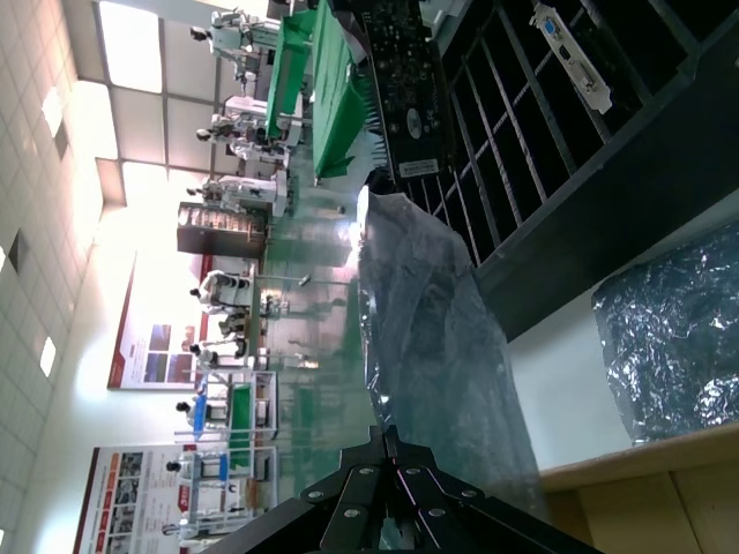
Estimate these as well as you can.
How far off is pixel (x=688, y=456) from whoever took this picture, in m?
About 0.33 metres
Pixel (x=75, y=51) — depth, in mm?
About 5921 millimetres
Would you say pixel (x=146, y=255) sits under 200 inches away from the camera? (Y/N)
N
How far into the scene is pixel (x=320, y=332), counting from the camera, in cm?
About 470 centimetres
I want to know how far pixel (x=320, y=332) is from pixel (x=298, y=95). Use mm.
About 2484 millimetres
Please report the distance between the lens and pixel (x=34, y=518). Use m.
About 5.69 metres
